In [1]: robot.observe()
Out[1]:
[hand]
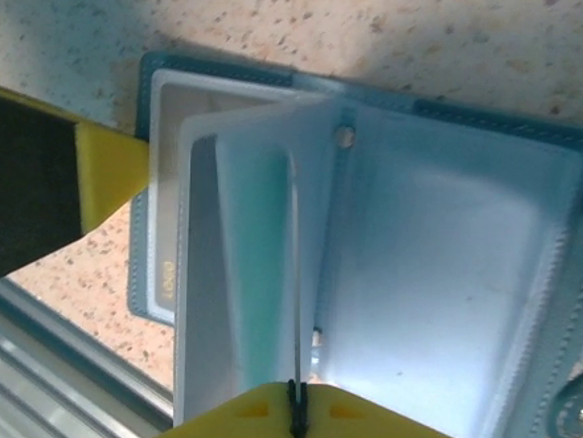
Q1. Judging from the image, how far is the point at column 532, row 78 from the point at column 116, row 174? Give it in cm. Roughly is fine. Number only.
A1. 13

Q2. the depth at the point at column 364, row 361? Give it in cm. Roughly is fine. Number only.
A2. 18

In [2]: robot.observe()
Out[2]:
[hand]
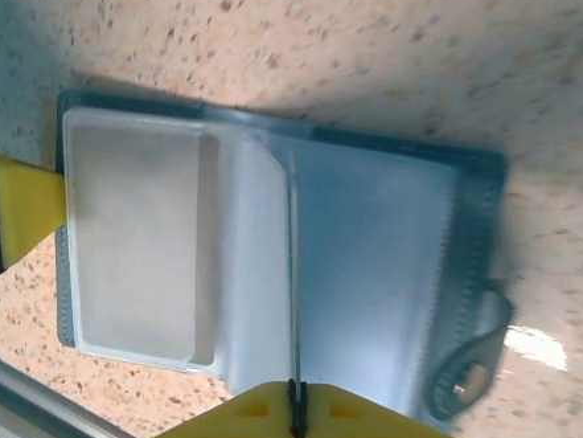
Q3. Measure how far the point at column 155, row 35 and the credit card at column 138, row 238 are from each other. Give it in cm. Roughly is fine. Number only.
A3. 7

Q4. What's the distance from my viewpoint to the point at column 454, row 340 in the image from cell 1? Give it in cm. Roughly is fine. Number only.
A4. 16

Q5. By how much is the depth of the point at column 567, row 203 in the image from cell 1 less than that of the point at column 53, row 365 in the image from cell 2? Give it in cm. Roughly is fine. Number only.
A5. 11

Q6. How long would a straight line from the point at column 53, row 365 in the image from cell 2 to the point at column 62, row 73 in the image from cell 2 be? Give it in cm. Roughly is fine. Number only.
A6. 14

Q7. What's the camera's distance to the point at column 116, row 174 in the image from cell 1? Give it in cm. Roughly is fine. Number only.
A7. 17

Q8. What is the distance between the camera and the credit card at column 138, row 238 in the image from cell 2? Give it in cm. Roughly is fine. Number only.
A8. 19

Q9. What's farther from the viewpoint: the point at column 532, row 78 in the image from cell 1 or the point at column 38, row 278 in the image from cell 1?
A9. point at column 38, row 278 in the image from cell 1

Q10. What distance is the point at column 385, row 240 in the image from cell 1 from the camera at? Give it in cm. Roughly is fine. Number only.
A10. 16

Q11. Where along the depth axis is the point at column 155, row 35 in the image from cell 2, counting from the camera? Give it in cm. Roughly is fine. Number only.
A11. 18

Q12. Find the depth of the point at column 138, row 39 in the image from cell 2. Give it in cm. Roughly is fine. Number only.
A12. 18

